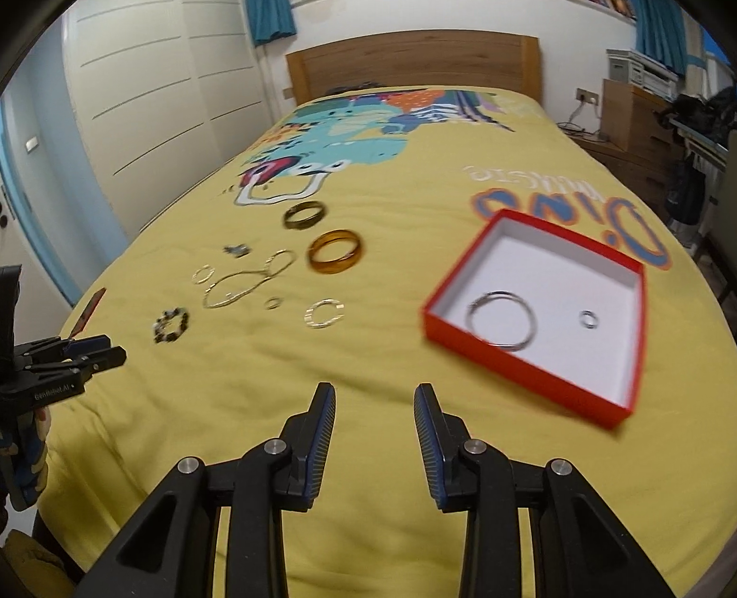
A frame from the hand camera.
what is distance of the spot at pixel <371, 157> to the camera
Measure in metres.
Estimated at 0.641 metres.
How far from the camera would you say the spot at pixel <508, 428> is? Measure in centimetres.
Estimated at 18.5 centimetres.
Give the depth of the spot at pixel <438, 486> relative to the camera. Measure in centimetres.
6.5 centimetres from the camera.
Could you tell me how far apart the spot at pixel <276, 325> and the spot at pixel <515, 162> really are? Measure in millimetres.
I'd say 603 millimetres.
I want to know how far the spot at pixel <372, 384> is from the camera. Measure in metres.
About 0.236 metres from the camera.
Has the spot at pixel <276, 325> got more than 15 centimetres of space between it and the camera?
yes
